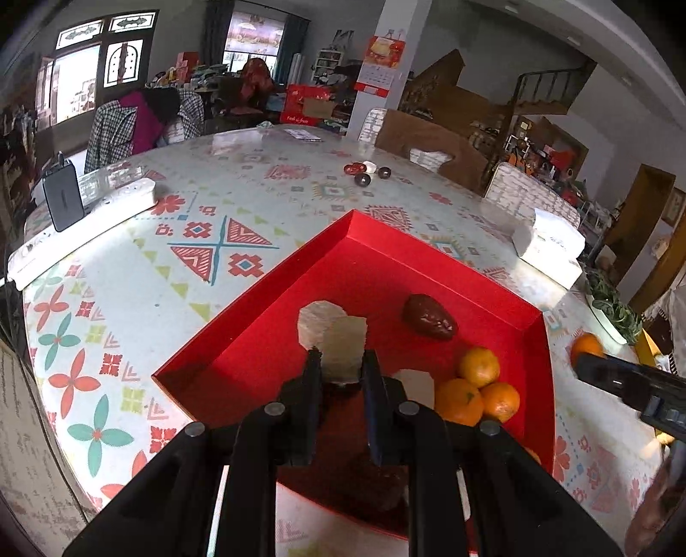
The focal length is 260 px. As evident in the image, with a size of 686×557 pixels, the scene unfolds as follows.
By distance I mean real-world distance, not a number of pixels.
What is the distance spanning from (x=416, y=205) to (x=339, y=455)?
38.9 centimetres

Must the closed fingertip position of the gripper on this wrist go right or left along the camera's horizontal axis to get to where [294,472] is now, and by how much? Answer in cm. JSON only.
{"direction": "left", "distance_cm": 2.4}

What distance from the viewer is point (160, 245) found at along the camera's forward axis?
20.8 cm

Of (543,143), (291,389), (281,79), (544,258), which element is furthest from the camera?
(281,79)

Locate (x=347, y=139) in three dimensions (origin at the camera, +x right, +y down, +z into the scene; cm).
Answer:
(1.5, -45.3, 70.7)

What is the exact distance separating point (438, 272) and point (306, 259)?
13.1cm

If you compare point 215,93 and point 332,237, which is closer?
point 332,237

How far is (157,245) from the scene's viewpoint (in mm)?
208

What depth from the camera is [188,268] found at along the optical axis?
0.198m

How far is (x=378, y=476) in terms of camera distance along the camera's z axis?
10.4 centimetres

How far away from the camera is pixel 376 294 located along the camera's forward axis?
224 mm

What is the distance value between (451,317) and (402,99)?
3.419 m

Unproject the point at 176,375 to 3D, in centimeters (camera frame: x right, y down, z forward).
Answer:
(-8.8, 4.6, 11.4)

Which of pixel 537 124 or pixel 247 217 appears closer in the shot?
pixel 247 217

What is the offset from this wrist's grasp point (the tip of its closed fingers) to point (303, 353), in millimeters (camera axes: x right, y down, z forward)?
(-25, 7, 36)

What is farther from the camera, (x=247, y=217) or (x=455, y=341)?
(x=247, y=217)

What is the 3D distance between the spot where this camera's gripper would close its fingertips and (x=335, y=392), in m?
0.035

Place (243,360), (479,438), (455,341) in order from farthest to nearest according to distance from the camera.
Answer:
(455,341) > (243,360) > (479,438)

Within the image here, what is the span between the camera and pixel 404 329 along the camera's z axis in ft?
0.666

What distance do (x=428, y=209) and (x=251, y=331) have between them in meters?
0.360

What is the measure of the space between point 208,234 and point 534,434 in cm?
33.7

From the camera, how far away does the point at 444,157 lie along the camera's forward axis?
2.567 ft

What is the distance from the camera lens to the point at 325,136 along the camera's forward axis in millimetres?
674

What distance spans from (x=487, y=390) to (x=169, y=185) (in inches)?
16.87

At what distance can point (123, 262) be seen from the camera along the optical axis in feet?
0.594

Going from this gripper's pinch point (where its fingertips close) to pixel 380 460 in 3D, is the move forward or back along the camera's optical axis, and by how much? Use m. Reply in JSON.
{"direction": "back", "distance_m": 0.067}

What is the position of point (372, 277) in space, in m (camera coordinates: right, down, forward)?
(0.027, -0.010, 0.238)
